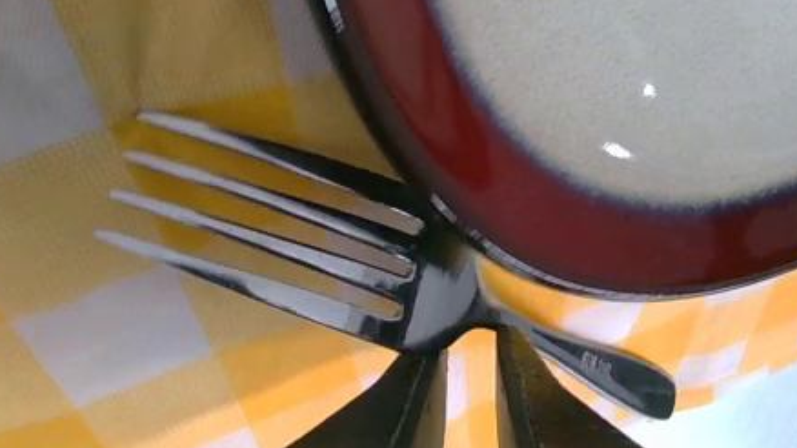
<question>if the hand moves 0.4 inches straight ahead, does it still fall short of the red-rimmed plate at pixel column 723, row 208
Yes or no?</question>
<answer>Yes</answer>
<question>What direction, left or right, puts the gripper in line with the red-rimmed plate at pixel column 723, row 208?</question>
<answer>Right</answer>
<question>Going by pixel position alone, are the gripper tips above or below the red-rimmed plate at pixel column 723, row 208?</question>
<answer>Below</answer>
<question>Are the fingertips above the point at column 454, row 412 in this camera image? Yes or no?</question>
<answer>Yes</answer>
